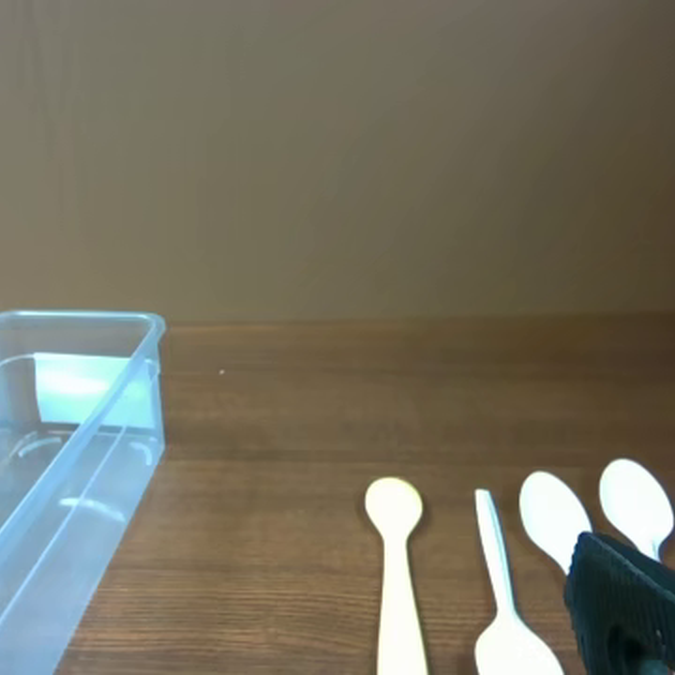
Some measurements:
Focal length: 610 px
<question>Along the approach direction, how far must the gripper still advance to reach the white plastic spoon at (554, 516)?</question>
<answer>Approximately 203 mm.</answer>
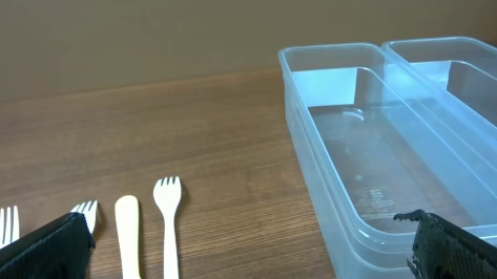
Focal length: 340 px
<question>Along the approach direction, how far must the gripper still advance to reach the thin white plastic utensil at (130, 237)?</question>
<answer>Approximately 154 mm.</answer>
